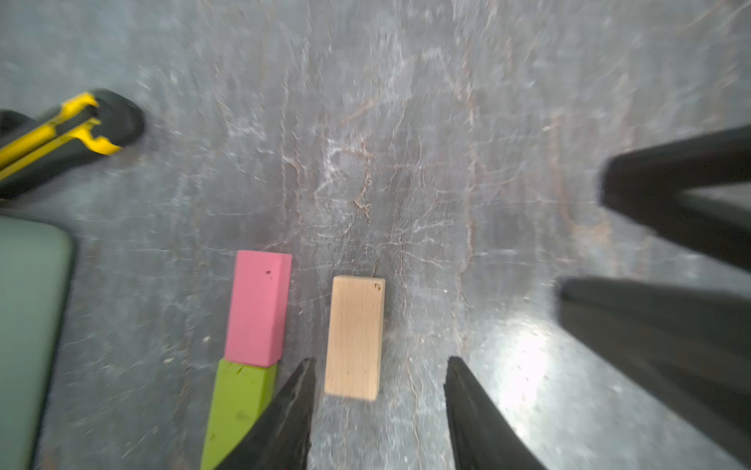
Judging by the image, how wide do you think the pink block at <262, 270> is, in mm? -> 32 millimetres
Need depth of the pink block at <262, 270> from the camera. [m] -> 0.153 metres
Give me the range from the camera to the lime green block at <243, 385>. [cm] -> 14.8 centimetres
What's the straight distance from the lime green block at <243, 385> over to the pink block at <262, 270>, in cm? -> 6.2 centimetres
